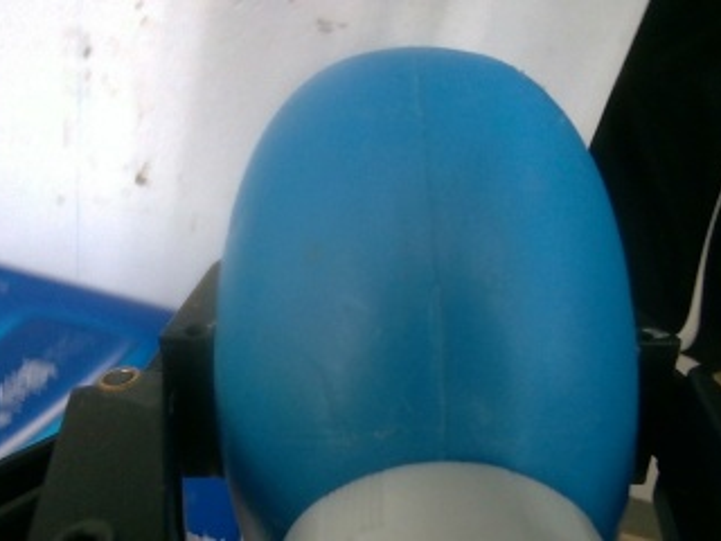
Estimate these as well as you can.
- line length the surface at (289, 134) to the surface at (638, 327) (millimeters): 65
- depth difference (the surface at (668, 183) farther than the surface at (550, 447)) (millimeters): 315
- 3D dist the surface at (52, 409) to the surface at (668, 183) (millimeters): 430
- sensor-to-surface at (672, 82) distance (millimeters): 351
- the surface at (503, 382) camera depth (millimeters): 62
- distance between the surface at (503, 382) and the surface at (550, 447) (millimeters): 10
